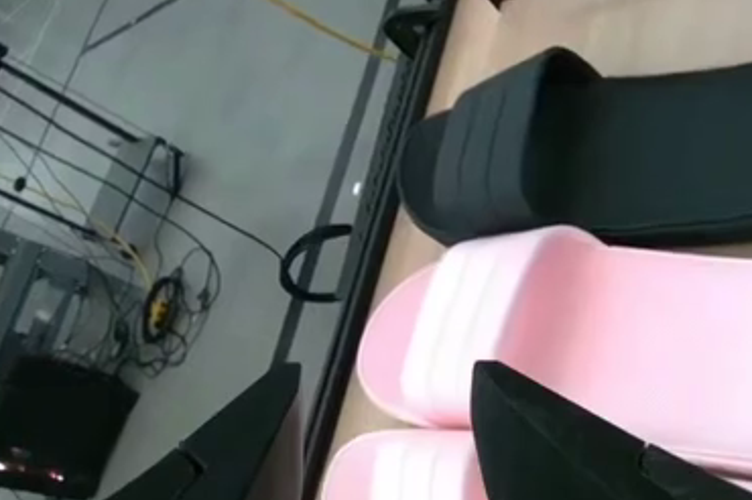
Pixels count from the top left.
Aligning with the black slide at (661, 141). Lateral correction? Vertical correction?
A: left 0.145m, up 0.008m
B: right 0.145m, up 0.008m

B

Which way must you shift to be aligned with the pink slides at (641, 354): left or right?
A: left
B: right

B

Distance the end effector must still advance to draw even with the black slide at (661, 141)?
A: 0.205m
B: 0.066m
C: 0.116m
D: 0.362m

A

